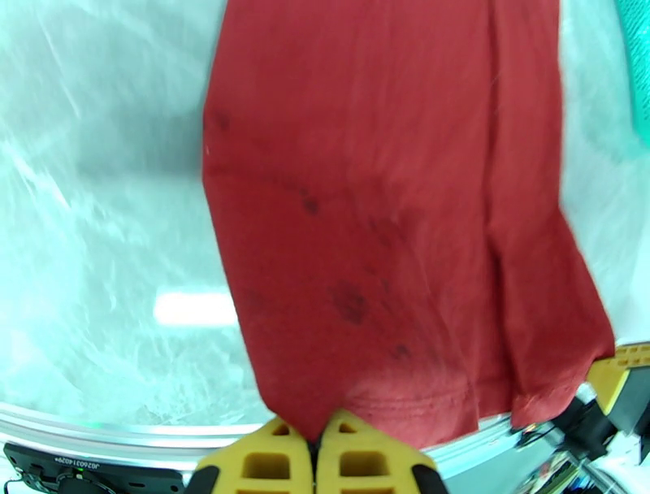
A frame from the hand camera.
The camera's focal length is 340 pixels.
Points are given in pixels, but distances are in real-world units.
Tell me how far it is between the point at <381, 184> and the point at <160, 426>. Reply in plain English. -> 230 mm
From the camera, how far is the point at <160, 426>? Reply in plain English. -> I'd say 209 mm.
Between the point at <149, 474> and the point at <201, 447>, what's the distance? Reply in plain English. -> It's about 65 mm.
